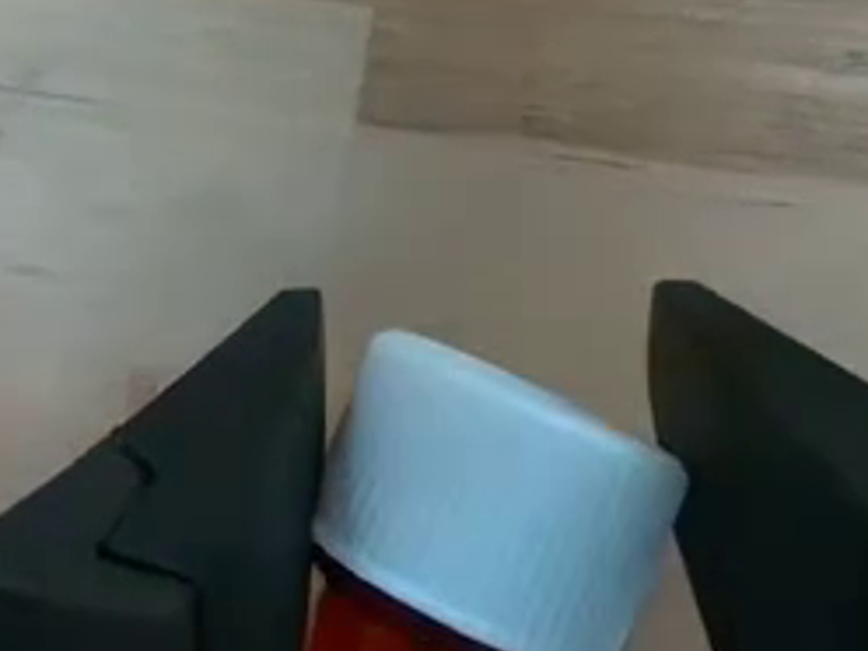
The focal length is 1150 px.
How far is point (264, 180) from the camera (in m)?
0.129
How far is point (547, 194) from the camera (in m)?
0.126
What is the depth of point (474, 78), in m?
0.128
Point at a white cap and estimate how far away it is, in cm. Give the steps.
Location: (498, 509)
Edges: (439, 621), (547, 393)
Span in the image = √((547 − 439)² + (621 − 393)²) = 252 px
Actual span ≈ 1.9 cm
Depth = focal length × actual span / span in the image = 1150 × 1.9 / 252 = 8.7 cm
